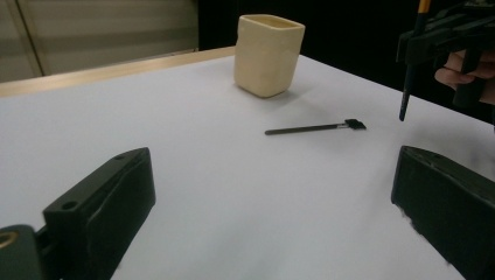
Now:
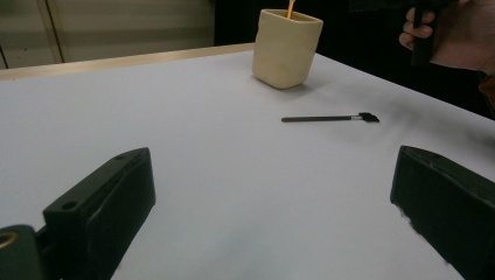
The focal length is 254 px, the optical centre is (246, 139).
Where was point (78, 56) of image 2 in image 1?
[57, 63]
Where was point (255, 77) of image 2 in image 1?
[237, 86]
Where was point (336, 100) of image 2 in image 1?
[322, 107]
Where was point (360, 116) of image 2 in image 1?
[346, 123]
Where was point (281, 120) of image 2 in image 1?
[265, 133]
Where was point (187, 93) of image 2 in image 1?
[165, 108]
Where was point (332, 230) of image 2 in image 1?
[319, 259]
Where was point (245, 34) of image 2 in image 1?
[230, 34]
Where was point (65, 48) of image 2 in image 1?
[43, 55]
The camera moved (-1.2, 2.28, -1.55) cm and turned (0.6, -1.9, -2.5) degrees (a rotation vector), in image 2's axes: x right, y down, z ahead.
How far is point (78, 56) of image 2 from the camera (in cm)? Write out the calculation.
Match in image 1: (57, 63)
Lens distortion: small
Without the rotation = (57, 63) rotated by (-0.6, 1.9, 2.5) degrees = (74, 60)
Shift in x = 74 − 78 = -4 px, too small to triangulate
Estimated depth ≈ 129.1 cm
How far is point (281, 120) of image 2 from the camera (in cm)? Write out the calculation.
Match in image 1: (265, 133)
Lens distortion: small
Without the rotation = (265, 133) rotated by (-0.6, 1.9, 2.5) degrees = (274, 137)
Shift in y = 137 − 120 = 17 px
Pixels from centre = 137 − 139 = -2 px
Depth = (focal length × move down − pixels from centre × move ahead) / shift = (254 × 2.28 − (-2) × (-1.55)) / 17 = (579.12 − 3.1) / 17 = 576.02 / 17 = 33.9 cm
